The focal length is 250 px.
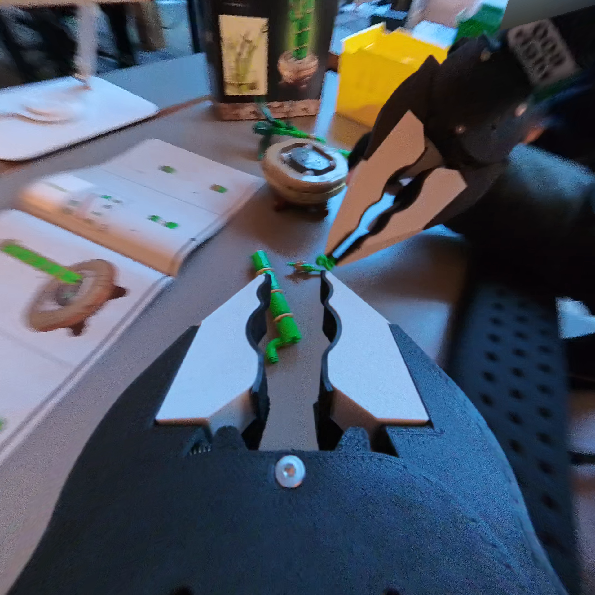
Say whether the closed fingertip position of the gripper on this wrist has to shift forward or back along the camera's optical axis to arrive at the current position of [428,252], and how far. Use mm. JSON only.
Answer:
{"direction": "forward", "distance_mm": 162}

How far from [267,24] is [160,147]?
227 millimetres

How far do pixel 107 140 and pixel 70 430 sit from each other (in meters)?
0.365

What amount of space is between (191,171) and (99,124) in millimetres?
160

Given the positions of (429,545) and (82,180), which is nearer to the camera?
(429,545)

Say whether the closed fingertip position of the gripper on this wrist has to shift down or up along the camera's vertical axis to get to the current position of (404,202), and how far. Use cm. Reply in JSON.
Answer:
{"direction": "up", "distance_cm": 5.2}

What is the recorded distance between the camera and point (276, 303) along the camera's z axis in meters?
0.221

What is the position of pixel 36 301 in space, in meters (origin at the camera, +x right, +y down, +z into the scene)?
(-0.211, 0.003, 0.202)

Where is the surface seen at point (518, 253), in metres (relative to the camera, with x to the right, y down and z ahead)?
(0.249, -0.049, 0.282)

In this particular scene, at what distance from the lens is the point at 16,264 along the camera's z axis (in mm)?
216

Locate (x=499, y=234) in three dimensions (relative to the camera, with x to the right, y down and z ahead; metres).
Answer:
(0.223, -0.070, 0.275)

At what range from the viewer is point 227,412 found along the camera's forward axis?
2.61 inches

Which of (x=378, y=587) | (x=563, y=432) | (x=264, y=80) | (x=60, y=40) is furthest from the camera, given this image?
(x=60, y=40)

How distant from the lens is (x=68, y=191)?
0.252m

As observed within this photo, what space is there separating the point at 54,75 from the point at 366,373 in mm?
2780

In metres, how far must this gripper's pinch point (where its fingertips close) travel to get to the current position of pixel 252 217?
0.176

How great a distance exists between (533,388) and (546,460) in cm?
5.4

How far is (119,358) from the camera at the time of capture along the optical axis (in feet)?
0.623

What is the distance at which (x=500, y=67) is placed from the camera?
6.03 inches

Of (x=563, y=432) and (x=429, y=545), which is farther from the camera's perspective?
(x=563, y=432)

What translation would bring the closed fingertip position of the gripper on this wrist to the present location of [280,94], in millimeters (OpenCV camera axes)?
(-28, -328, 267)

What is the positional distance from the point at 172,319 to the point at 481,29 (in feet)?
3.006

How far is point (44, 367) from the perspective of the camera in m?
0.178

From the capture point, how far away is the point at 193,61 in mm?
538

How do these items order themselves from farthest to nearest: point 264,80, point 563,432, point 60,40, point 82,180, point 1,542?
1. point 60,40
2. point 264,80
3. point 82,180
4. point 563,432
5. point 1,542

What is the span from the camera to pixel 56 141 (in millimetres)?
315

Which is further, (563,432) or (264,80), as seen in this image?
(264,80)
